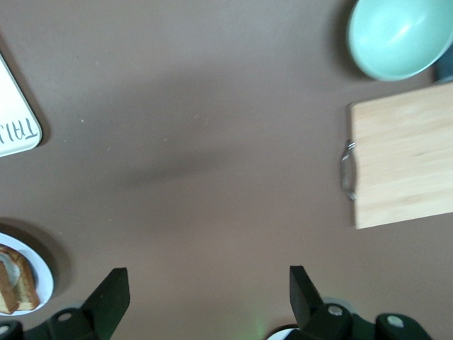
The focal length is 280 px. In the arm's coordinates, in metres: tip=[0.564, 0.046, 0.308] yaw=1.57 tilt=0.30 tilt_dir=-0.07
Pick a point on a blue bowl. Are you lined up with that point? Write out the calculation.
Blue bowl: at (397, 37)
Spot straight below the gripper: (223, 131)
Offset right in the image ≈ 0.248 m
Offset up in the image ≈ 0.136 m
Image right, in the arm's axes = (cos(yaw), sin(yaw)) = (cos(1.57), sin(1.57)) = (0.001, 1.000)
Image up, in the arm's axes = (-sin(yaw), cos(yaw)) = (-1.000, 0.001)
Move = offset right × image right + offset up × image up = 0.248 × (0.001, 1.000) + 0.136 × (-1.000, 0.001) = (-0.136, 0.248) m
New position = tip + move = (0.564, 0.046) + (-0.136, 0.248) = (0.428, 0.294) m
Length of the move = √((-0.136)² + 0.248²) = 0.283 m
Lined up (within 0.02 m)? 0.283 ≥ 0.02, so no
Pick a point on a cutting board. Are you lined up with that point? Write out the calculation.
Cutting board: at (401, 132)
Spot straight below the gripper: (223, 131)
Offset right in the image ≈ 0.288 m
Offset up in the image ≈ -0.003 m
Image right, in the arm's axes = (cos(yaw), sin(yaw)) = (cos(1.57), sin(1.57)) = (0.001, 1.000)
Image up, in the arm's axes = (-sin(yaw), cos(yaw)) = (-1.000, 0.001)
Move = offset right × image right + offset up × image up = 0.288 × (0.001, 1.000) + (-0.003) × (-1.000, 0.001) = (0.003, 0.288) m
New position = tip + move = (0.564, 0.046) + (0.003, 0.288) = (0.567, 0.334) m
Length of the move = √(0.003² + 0.288²) = 0.288 m
Lined up (within 0.02 m)? 0.288 ≥ 0.02, so no
